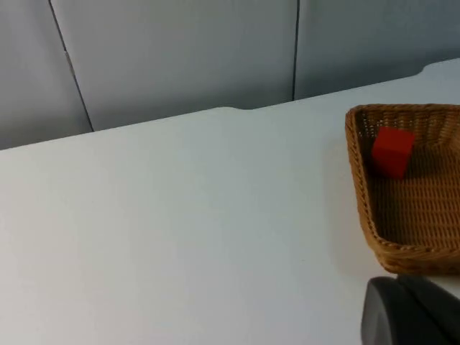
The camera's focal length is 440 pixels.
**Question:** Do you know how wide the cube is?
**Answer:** A grasp on the cube requires a jaw opening of about 0.051 meters.

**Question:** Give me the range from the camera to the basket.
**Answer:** The basket sits 0.592 meters from the camera.

